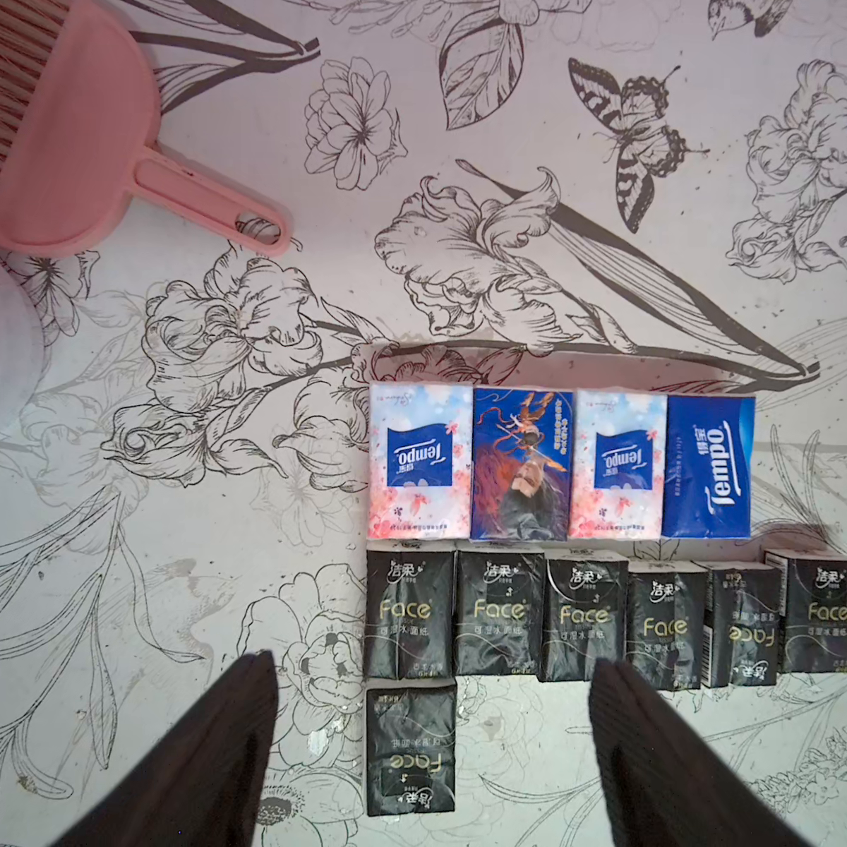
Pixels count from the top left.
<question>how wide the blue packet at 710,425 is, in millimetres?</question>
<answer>46</answer>
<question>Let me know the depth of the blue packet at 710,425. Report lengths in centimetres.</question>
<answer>25.4</answer>
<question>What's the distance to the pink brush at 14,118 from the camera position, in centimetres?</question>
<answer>23.2</answer>
